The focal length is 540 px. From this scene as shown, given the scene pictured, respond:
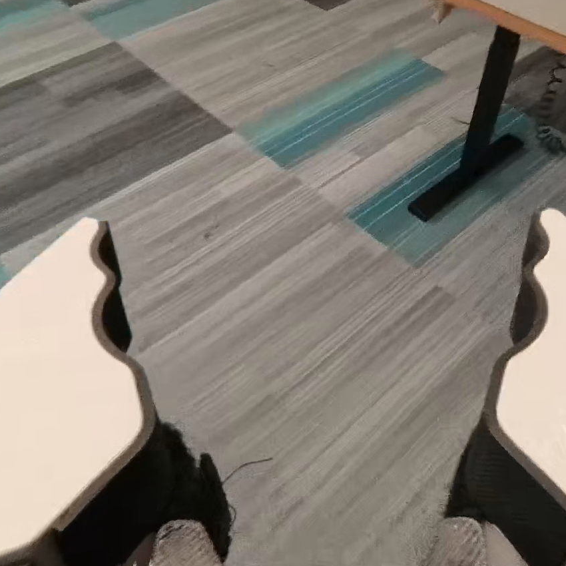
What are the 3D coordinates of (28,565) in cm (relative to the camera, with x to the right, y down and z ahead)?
(-2.7, 3.0, 6.4)

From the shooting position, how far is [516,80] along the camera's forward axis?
7.145 ft

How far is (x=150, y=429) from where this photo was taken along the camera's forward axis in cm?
7.6

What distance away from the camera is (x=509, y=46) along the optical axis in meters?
1.40

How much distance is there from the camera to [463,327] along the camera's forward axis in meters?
1.49

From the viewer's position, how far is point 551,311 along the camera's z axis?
0.09 metres

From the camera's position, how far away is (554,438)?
0.07 m

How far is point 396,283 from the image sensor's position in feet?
5.23

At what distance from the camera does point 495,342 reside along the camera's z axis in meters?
1.45

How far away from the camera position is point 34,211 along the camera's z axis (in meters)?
1.86
